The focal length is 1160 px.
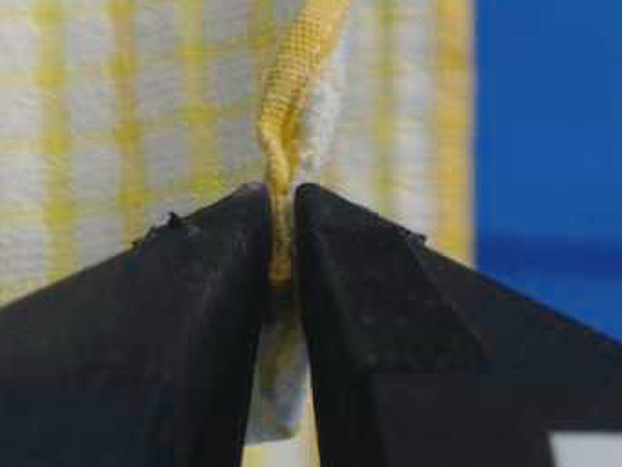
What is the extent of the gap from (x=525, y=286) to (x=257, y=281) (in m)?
0.122

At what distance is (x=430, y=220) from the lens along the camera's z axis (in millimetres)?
234

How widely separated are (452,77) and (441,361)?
0.158 m

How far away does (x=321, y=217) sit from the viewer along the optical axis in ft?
0.433

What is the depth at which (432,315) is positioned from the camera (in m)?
0.104

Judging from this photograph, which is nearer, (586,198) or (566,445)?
(566,445)

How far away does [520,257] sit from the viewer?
9.77 inches

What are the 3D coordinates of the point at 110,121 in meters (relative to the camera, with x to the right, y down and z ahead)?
(-0.039, -0.022, 0.223)

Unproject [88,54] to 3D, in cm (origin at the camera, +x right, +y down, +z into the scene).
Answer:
(-4.4, -3.5, 22.7)

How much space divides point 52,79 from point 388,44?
0.070m

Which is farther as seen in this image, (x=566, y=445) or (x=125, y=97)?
(x=125, y=97)

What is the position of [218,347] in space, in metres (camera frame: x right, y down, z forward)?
(-0.009, 0.011, 0.109)

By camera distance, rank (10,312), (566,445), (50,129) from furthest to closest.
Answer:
(50,129) → (10,312) → (566,445)

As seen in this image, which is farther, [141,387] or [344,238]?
[344,238]

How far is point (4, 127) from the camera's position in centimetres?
21.7

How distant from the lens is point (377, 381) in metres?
0.089

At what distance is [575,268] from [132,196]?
9.7 cm

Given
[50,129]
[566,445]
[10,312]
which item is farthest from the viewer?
[50,129]

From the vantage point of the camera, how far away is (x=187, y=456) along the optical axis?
0.094 metres

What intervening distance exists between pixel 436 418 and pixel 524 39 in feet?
0.635

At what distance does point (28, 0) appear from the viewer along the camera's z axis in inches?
8.97

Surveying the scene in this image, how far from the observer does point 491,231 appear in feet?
0.813

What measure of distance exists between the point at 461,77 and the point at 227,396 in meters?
0.140
